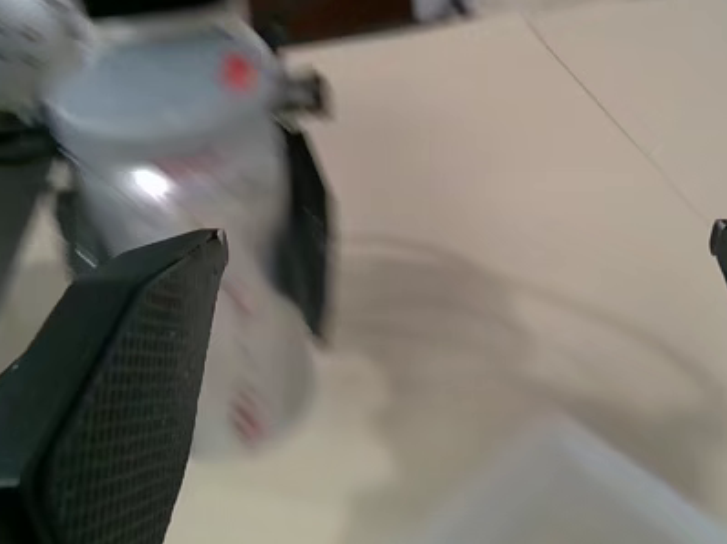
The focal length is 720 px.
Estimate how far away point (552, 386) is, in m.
0.311
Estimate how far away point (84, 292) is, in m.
0.073
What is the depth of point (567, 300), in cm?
35.6
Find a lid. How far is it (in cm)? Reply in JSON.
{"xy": [159, 95], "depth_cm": 16.0}
